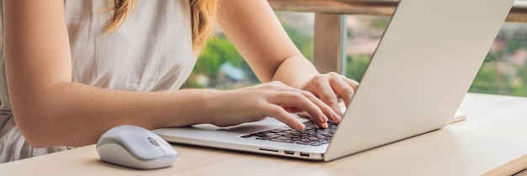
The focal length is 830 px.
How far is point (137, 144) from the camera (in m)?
0.957
